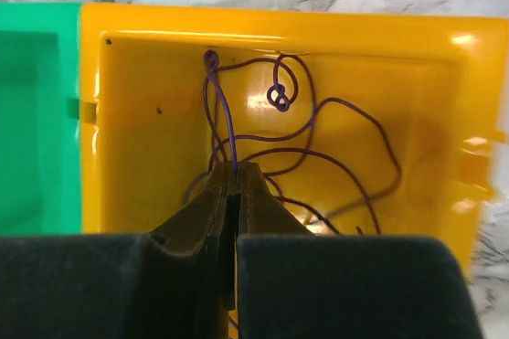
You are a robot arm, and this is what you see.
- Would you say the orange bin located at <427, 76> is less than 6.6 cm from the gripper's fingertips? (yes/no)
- No
